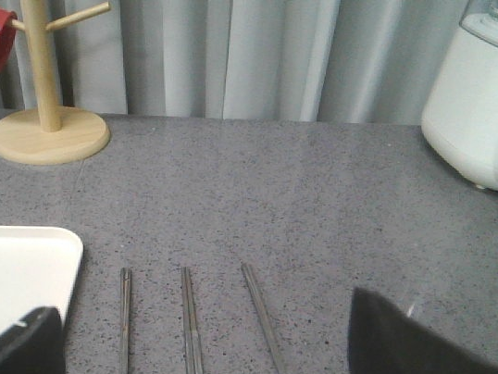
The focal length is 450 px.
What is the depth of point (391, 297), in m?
0.405
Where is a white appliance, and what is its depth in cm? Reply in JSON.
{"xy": [461, 110], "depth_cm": 53.7}
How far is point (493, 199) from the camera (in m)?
0.545
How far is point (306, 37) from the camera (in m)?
0.632
